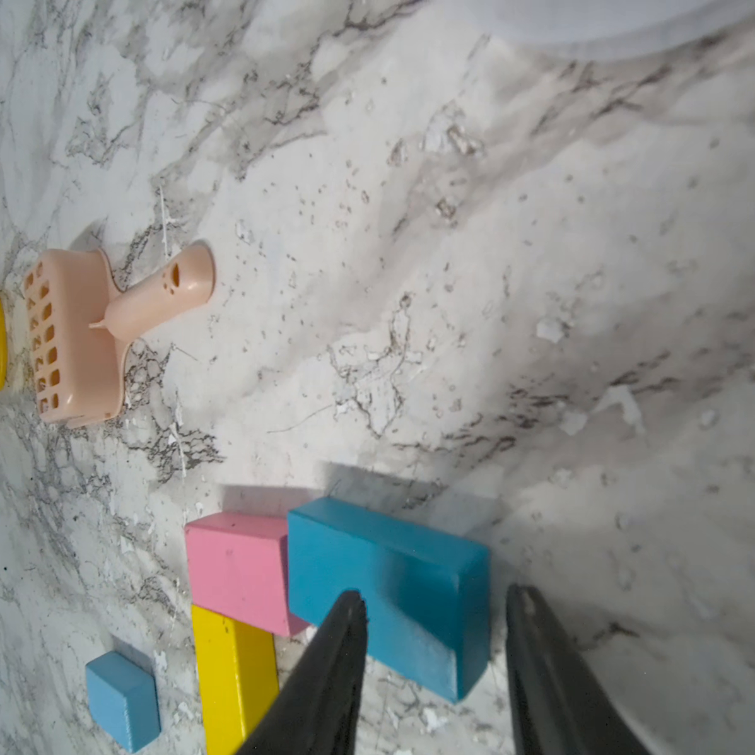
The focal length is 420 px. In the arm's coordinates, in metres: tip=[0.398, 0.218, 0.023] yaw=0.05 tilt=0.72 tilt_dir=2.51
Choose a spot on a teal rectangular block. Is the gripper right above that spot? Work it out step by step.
Teal rectangular block: at (342, 550)
Where the gripper would land: (431, 615)
Offset right in the picture ≈ -0.029 m
Offset up in the picture ≈ 0.006 m
Picture right, in the arm's axes = (cos(yaw), sin(yaw)) = (cos(0.05), sin(0.05)) = (0.999, 0.050)
Picture up, in the arm's axes = (-sin(yaw), cos(yaw)) = (-0.050, 0.999)
Move = offset right · picture right + offset up · picture up = -0.029 · (0.999, 0.050) + 0.006 · (-0.050, 0.999) = (-0.029, 0.005) m
Target = tip + move = (0.398, 0.218) + (-0.029, 0.005) = (0.369, 0.223) m
Length of the move = √((-0.029)² + 0.005²) = 0.029 m
Lined up (within 0.02 m)? 0.029 ≥ 0.02, so no
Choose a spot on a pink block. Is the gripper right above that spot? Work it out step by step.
Pink block: at (238, 569)
Where the gripper would land: (431, 615)
Offset right in the picture ≈ -0.079 m
Offset up in the picture ≈ -0.012 m, after correcting for the viewing angle (in raw pixels, the point is above the landing spot)
Picture right, in the arm's axes = (cos(yaw), sin(yaw)) = (cos(0.05), sin(0.05)) = (0.999, 0.050)
Picture up, in the arm's axes = (-sin(yaw), cos(yaw)) = (-0.050, 0.999)
Move = offset right · picture right + offset up · picture up = -0.079 · (0.999, 0.050) + (-0.012) · (-0.050, 0.999) = (-0.078, -0.016) m
Target = tip + move = (0.398, 0.218) + (-0.078, -0.016) = (0.320, 0.202) m
Length of the move = √((-0.078)² + (-0.016)²) = 0.080 m
Lined up (within 0.02 m)? 0.080 ≥ 0.02, so no
